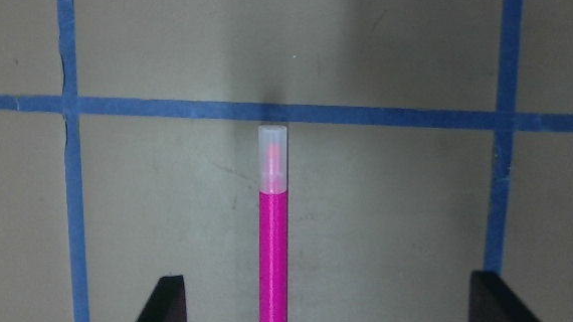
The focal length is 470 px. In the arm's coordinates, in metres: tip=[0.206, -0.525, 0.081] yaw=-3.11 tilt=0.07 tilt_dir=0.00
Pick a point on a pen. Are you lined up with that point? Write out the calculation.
Pen: pixel (272, 135)
Where the gripper would land: (324, 196)
Offset right in the picture ≈ -0.028 m
Offset up in the picture ≈ 0.037 m
Picture right, in the arm's axes = (cos(yaw), sin(yaw)) = (cos(-3.11), sin(-3.11)) = (-1.000, -0.032)
Picture up, in the arm's axes = (-sin(yaw), cos(yaw)) = (0.032, -1.000)
Move = offset right × picture right + offset up × picture up = -0.028 × (-1.000, -0.032) + 0.037 × (0.032, -1.000) = (0.029, -0.036) m
Goal = tip + move = (0.206, -0.525) + (0.029, -0.036) = (0.235, -0.561) m
Distance to move = √(0.029² + (-0.036)²) = 0.046 m
Lined up (within 0.02 m)? 0.046 ≥ 0.02, so no
